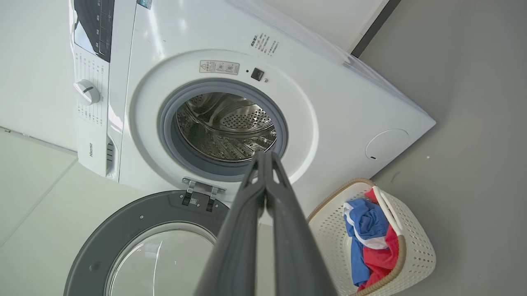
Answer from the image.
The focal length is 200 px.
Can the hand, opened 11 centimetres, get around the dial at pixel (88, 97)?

Yes.

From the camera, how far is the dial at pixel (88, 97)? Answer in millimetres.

Maybe 449 millimetres.

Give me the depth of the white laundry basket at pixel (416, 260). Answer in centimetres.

The white laundry basket at pixel (416, 260) sits about 37.7 centimetres away.

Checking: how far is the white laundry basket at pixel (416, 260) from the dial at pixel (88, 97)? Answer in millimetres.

Just about 766 millimetres.

